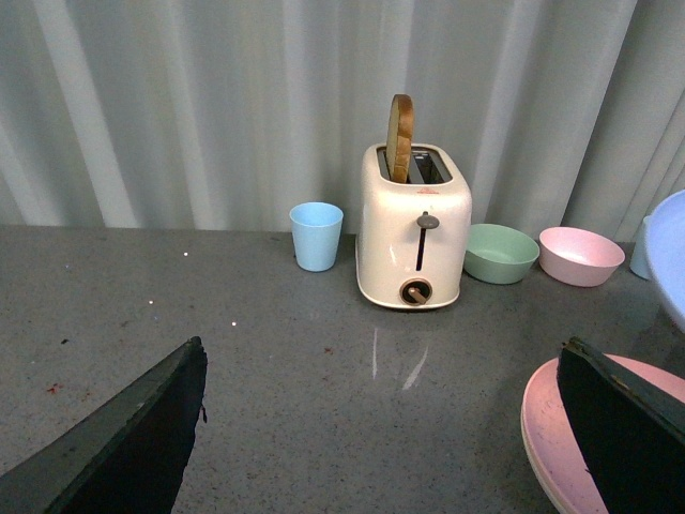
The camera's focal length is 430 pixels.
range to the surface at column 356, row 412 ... 42.1 centimeters
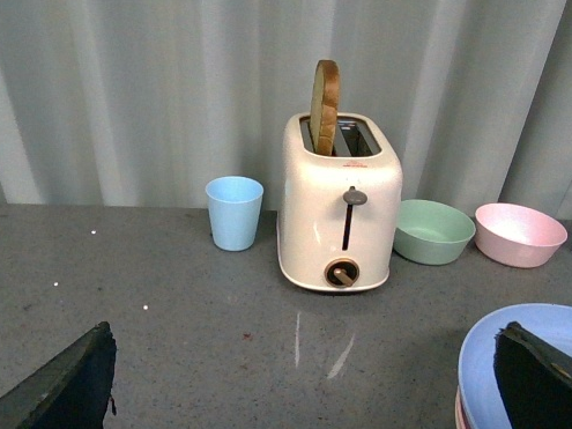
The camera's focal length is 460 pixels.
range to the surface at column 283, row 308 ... 53.6 centimeters
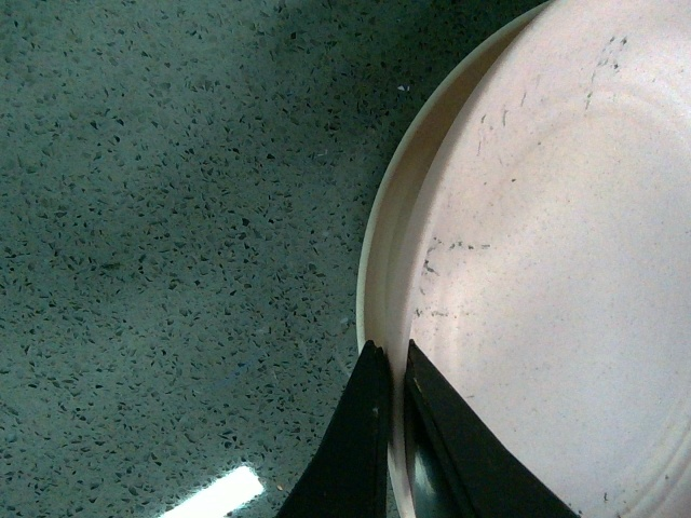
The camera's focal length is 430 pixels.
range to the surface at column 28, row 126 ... 14.3 centimeters
